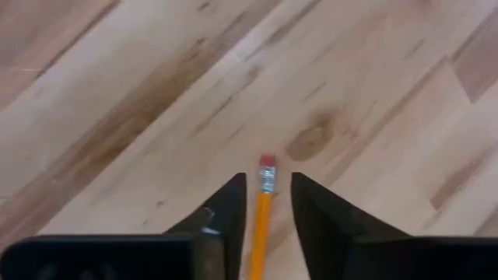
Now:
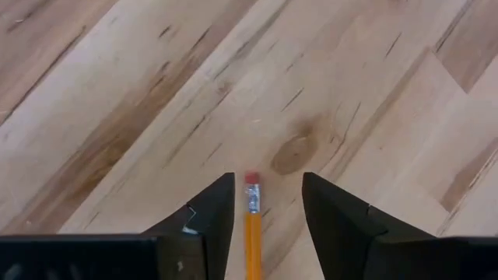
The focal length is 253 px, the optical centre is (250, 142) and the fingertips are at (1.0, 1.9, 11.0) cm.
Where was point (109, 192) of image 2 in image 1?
[132, 160]
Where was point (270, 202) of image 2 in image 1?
[281, 185]
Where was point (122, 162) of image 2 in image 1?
[147, 133]
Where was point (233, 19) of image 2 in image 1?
[271, 3]
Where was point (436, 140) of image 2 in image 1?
[437, 144]
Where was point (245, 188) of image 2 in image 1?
[260, 170]
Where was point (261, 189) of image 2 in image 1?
[276, 172]
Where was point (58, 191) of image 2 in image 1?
[84, 154]
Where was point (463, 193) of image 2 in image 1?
[451, 195]
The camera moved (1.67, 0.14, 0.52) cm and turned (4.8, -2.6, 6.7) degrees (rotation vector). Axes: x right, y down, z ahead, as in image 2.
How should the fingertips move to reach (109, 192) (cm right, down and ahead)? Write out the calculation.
Match in image 1: (132, 160)
Lens distortion: small
With the camera's turn undone = (132, 160) rotated by (-4.8, 2.6, -6.7) degrees = (148, 194)
Disparity in x = 148 - 109 = 39 px
Pixels from centre = 148 - 250 = -102 px
Depth = (focal length · move right - pixels from centre · move ahead) / disparity = (253 · 1.67 - (-102) · 0.52) / 39 = (422.51 - (-53.04)) / 39 = 475.55 / 39 = 12.2 cm
Right of the camera = (x - centre x) · depth / focal length = (109 - 250) · 12.2 / 253 = -6.8 cm
Down from the camera = (y - centre y) · depth / focal length = (192 - 142) · 12.2 / 253 = 2.4 cm
Offset = (right, down, depth) - fingertips = (-6.8, 2.4, 12.2) - (1.0, 1.9, 11.0) = (-7.8, 0.5, 1.2) cm
If I closed now, would that point be between the fingertips? no
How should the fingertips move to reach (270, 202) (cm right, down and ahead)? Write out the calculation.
Match in image 1: (281, 185)
Lens distortion: small
With the camera's turn undone = (281, 185) rotated by (-4.8, 2.6, -6.7) degrees = (300, 203)
Disparity in x = 300 - 270 = 30 px
Pixels from centre = 300 - 250 = 50 px
Depth = (focal length · move right - pixels from centre · move ahead) / disparity = (253 · 1.67 - 50 · 0.52) / 30 = (422.51 - 26) / 30 = 396.51 / 30 = 13.2 cm
Right of the camera = (x - centre x) · depth / focal length = (270 - 250) · 13.2 / 253 = 1.0 cm
Down from the camera = (y - centre y) · depth / focal length = (202 - 142) · 13.2 / 253 = 3.1 cm
Offset = (right, down, depth) - fingertips = (1.0, 3.1, 13.2) - (1.0, 1.9, 11.0) = (0.0, 1.2, 2.2) cm
If I closed now, would that point be between the fingertips? no
